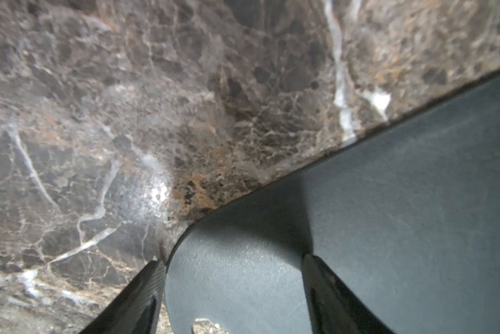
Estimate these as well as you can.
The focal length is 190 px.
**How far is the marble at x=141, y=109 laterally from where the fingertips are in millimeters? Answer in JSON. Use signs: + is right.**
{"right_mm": -37}

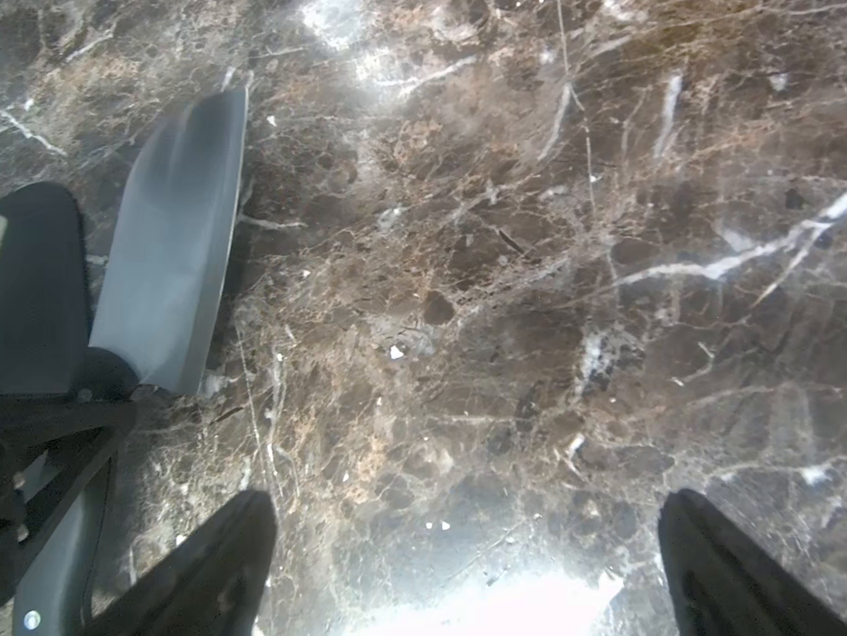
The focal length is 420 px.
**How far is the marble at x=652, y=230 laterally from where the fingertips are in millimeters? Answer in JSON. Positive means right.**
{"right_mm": 91}

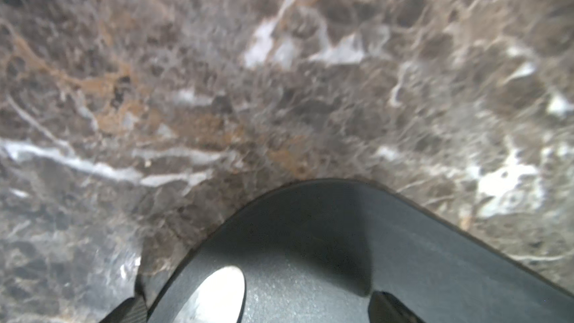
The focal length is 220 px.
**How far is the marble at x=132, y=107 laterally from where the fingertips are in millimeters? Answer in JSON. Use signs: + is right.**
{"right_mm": -44}

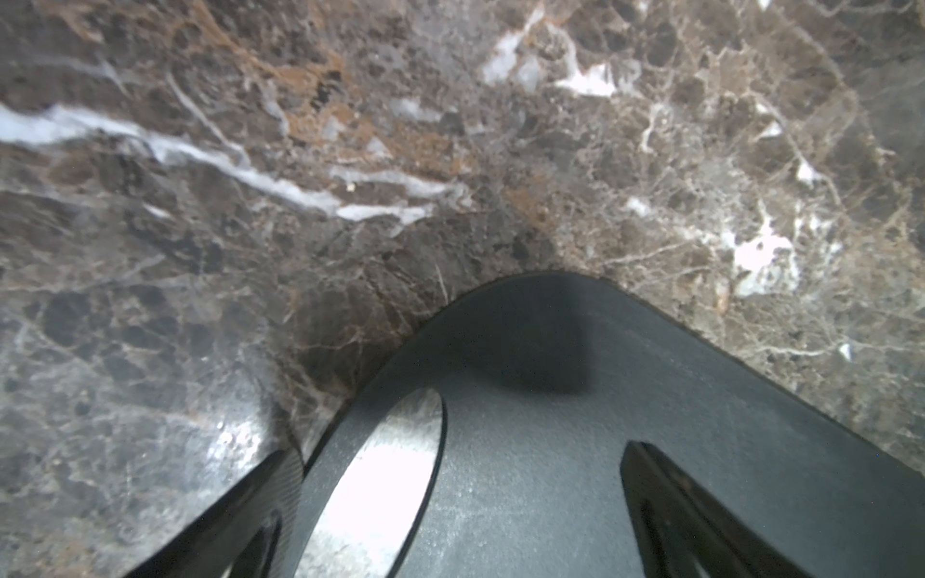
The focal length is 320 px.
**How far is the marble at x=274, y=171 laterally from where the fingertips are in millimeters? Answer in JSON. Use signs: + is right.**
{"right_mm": -49}

